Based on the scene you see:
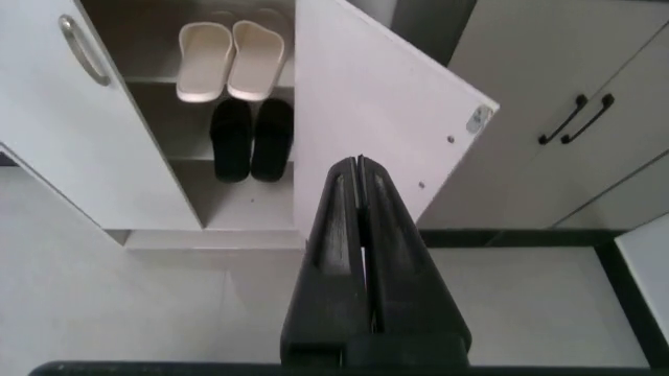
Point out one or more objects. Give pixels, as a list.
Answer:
- slippers (252, 65)
- open door (387, 136)

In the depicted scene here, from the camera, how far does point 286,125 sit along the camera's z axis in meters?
0.77

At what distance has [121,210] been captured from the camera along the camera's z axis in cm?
85.6

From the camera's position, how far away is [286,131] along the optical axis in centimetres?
76.7
